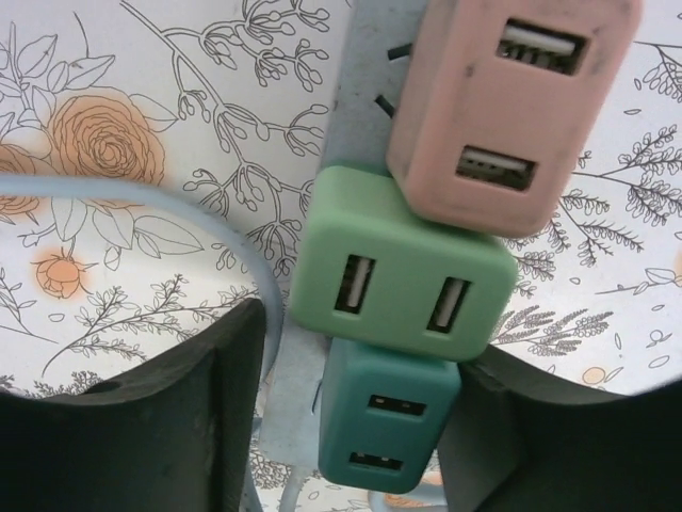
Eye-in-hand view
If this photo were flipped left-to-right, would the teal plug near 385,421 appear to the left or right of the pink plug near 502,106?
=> right
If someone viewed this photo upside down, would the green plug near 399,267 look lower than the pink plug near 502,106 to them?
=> no
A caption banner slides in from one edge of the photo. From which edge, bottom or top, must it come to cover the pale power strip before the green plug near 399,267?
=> top
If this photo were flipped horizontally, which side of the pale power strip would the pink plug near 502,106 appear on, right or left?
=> left
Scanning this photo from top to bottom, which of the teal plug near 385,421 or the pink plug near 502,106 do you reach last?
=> the teal plug
